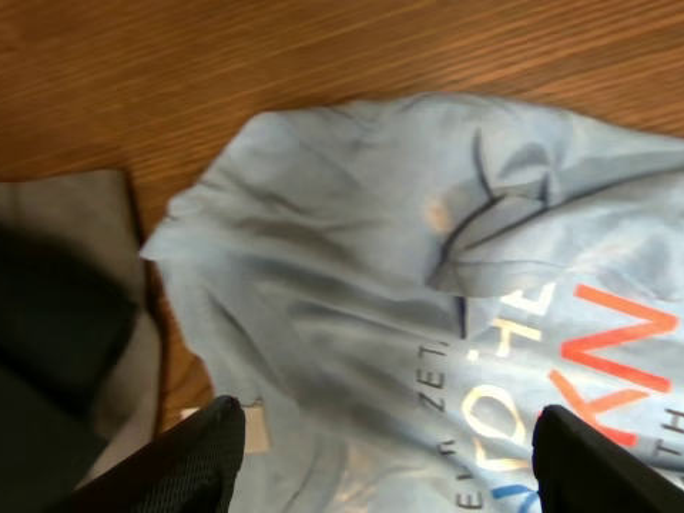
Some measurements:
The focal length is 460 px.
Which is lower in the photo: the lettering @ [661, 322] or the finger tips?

the finger tips

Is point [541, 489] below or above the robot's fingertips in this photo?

below

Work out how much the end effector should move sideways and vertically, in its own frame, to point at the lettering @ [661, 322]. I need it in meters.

right by 0.144 m, down by 0.067 m

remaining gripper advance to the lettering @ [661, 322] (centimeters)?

13.5 cm

